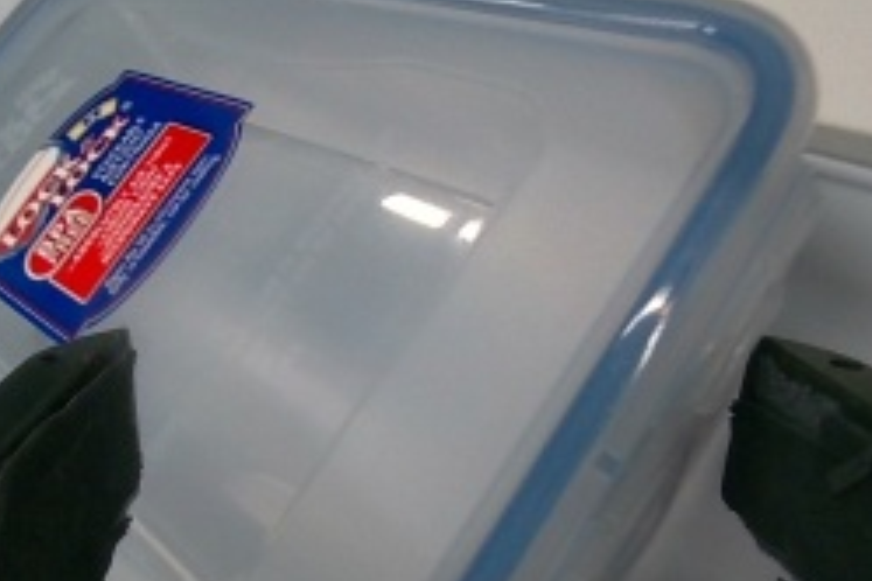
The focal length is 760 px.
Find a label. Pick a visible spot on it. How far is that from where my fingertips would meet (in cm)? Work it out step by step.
Where the fingertips would meet: at (416, 386), depth: about 11.2 cm
Label: at (110, 197), depth: about 13.5 cm
Ahead = object depth - fingertip depth = 13.5 - 11.2 = 2.3 cm
Right of the fingertips: about -5.2 cm
Down from the fingertips: about -3.2 cm
Straight-line distance = sqrt(ahead^2 + right^2 + down^2) = sqrt(2.3^2 + (-5.2)^2 + (-3.2)^2) = 6.5 cm
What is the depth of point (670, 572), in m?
0.132
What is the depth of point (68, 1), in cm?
18.8
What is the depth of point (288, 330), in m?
0.105
